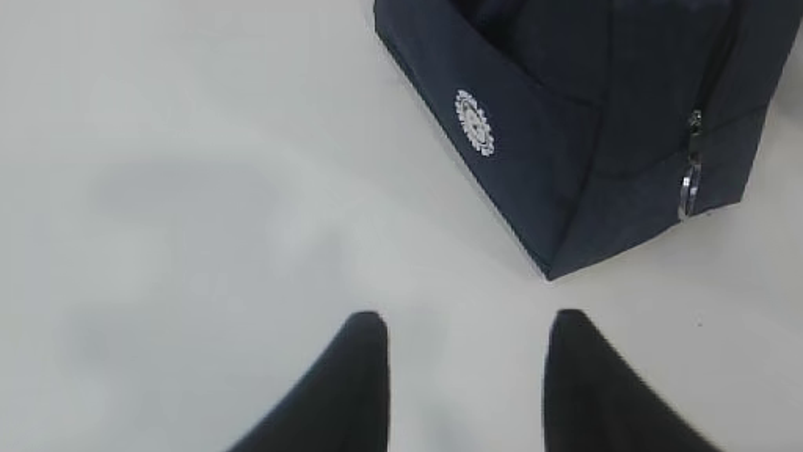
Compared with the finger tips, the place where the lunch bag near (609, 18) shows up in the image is higher.
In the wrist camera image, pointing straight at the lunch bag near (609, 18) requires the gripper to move up.
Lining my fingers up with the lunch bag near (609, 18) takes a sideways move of 5.3 cm to the right.
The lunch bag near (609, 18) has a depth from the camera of 27.5 cm.
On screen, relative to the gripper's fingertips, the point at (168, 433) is lower.
